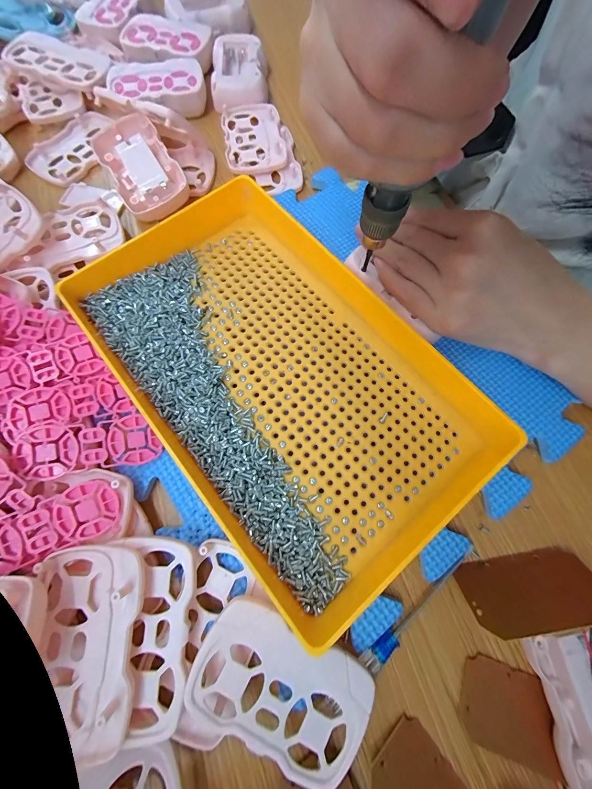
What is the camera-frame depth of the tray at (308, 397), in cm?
18.0
